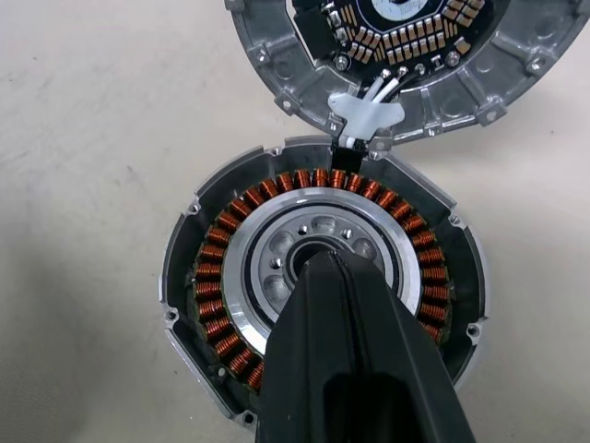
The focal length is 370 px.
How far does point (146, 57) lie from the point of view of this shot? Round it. 19 cm
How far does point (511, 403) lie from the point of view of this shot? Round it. 12 cm
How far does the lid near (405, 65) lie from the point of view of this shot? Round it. 11 cm
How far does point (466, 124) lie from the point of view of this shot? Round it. 11 cm
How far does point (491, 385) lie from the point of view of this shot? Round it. 12 cm
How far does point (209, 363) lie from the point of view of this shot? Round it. 10 cm
